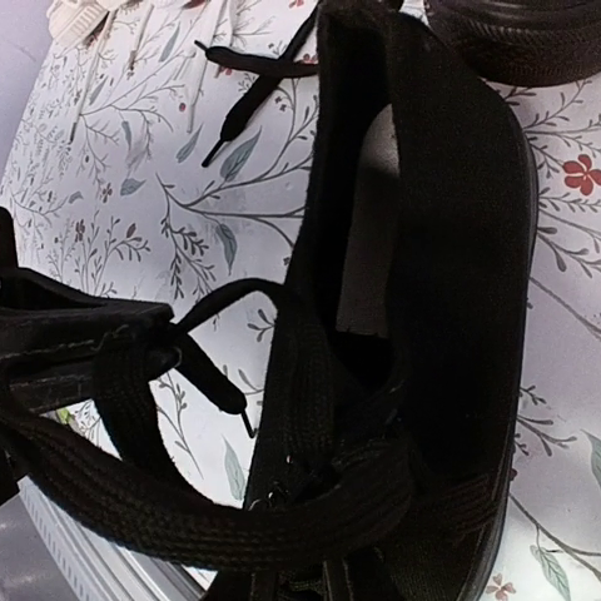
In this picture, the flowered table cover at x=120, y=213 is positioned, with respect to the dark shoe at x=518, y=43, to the left.
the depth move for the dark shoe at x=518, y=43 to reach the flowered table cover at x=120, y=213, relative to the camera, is farther
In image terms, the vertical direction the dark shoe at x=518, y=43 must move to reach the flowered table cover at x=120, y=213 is down.
